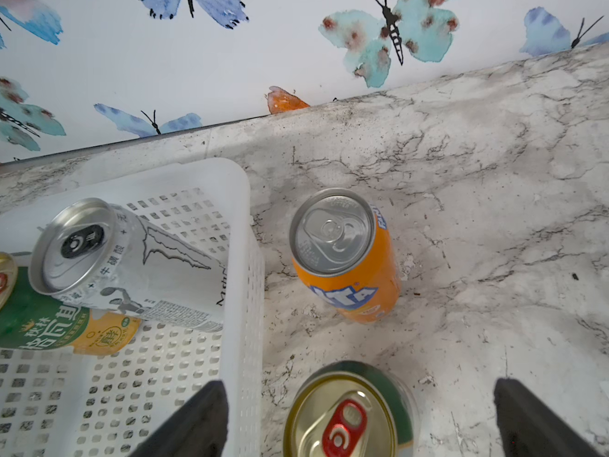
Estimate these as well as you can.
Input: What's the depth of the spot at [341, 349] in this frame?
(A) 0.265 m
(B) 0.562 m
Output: (A) 0.265 m
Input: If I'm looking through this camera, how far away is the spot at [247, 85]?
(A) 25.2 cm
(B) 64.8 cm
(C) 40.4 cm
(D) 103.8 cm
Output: (C) 40.4 cm
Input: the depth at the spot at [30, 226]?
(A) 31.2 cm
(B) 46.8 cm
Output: (A) 31.2 cm
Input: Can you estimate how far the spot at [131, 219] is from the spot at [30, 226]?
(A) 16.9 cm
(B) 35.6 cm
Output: (A) 16.9 cm
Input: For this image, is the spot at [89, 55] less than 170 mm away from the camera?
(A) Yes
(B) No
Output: (B) No
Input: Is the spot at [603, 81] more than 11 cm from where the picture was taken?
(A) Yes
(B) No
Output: (A) Yes
